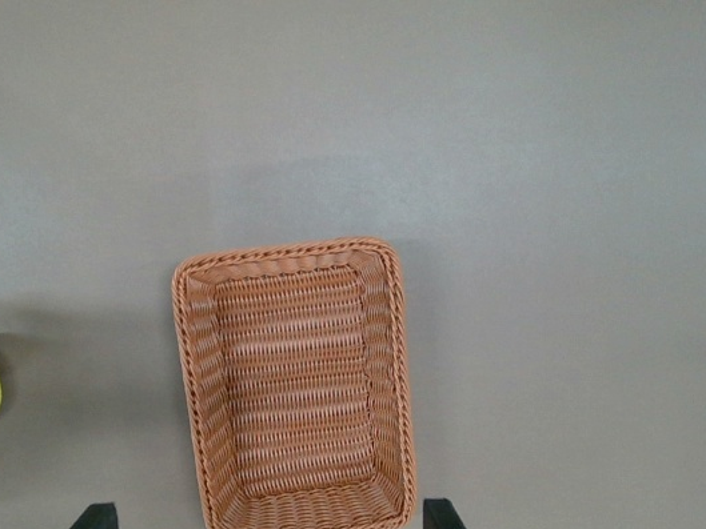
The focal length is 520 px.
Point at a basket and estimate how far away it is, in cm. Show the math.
Pixel: (292, 345)
Endpoints: (189, 405), (406, 381)
Size in pixels = √((406 − 189)² + (405 − 381)²) = 218 px
Real size ≈ 24.2 cm
Depth = focal length × real size / size in pixels = 520 × 24.2 / 218 = 57.7 cm
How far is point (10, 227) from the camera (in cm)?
59.7
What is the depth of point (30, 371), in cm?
62.3
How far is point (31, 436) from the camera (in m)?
0.634
